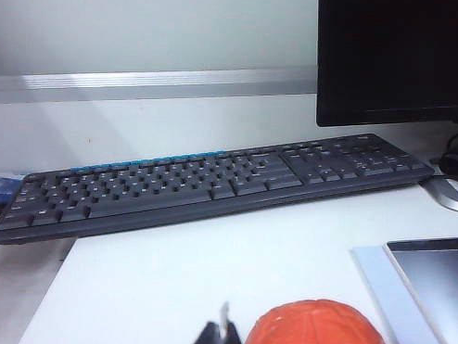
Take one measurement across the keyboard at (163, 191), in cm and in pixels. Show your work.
Physical size: about 43.0 cm
Opposite edges: (3, 212), (417, 159)
Size in pixels = sqrt((417 - 3)^2 + (212 - 159)^2) = 417 px
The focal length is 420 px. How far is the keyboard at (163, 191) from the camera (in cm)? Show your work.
Depth = focal length * physical size / size in pixels = 420 * 43.0 / 417 = 43.3 cm
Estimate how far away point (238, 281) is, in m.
0.324
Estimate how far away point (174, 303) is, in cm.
30.2
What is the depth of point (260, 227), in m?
0.396
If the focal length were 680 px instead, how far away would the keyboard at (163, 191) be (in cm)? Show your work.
Depth = focal length * physical size / size in pixels = 680 * 43.0 / 417 = 70.1 cm
